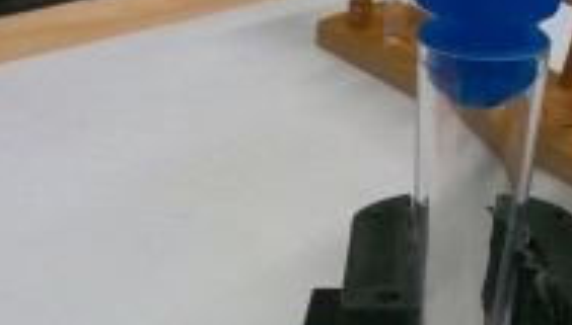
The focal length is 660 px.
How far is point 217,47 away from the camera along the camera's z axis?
392 mm

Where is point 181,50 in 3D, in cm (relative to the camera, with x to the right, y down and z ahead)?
(-5.6, -6.1, 38.7)

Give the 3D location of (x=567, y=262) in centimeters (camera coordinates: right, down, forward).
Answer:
(3.4, 1.2, 7.5)

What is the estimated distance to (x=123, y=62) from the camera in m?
0.372

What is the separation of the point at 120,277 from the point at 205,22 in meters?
0.212

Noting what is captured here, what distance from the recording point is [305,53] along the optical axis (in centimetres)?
39.0

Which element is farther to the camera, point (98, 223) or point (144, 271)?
point (98, 223)

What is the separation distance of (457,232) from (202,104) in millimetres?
280

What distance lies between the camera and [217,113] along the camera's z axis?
334 millimetres

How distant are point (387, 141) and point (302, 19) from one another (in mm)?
139

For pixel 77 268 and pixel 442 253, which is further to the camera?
pixel 77 268

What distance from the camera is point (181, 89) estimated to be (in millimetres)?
351

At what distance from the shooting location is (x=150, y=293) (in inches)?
9.34

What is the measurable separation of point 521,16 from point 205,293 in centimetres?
19.4

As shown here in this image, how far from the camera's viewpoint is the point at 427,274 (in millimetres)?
75

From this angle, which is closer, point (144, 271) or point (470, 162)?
point (470, 162)

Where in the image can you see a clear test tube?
(479, 277)

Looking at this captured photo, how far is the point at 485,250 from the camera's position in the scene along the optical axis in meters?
0.070
